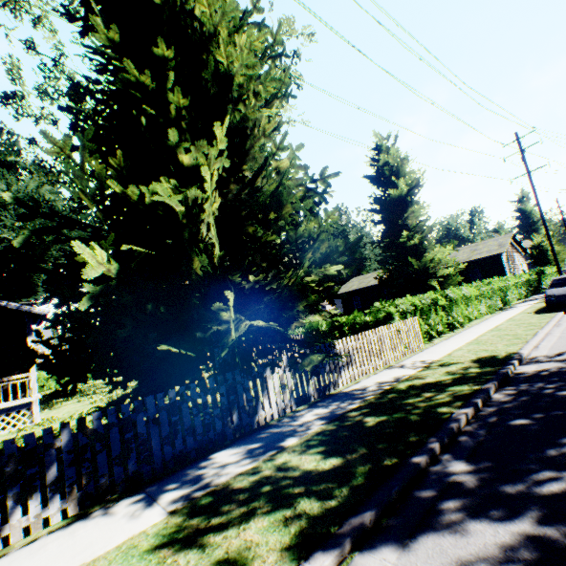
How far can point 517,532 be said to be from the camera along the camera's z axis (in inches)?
99.8

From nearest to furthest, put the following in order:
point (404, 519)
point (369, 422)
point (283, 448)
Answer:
1. point (404, 519)
2. point (283, 448)
3. point (369, 422)

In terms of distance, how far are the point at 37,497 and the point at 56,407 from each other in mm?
15562

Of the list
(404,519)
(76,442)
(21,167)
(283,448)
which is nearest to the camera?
(404,519)

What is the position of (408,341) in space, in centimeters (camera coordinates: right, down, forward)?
(462, 216, 1111)

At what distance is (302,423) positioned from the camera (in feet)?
19.6

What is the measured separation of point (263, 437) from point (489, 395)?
4282 mm

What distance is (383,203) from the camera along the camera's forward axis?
32.2m

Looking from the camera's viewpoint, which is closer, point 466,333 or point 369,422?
point 369,422

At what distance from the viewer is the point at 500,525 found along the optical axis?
8.67 ft

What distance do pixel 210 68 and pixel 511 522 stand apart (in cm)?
764

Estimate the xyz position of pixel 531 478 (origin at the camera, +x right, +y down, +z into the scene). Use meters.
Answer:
(2.60, 2.05, 3.15)

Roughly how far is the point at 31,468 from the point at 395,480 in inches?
183

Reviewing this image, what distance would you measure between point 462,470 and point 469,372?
4.17m

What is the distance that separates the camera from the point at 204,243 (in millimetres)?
4943

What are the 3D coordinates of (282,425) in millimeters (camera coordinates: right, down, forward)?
(0, 2820, 6064)

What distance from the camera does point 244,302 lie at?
627cm

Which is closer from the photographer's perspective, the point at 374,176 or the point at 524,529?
the point at 524,529

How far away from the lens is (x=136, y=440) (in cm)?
751

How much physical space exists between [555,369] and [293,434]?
5.73 metres

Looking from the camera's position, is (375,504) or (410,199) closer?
(375,504)

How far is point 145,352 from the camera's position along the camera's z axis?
634 cm

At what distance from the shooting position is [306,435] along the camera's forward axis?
530cm
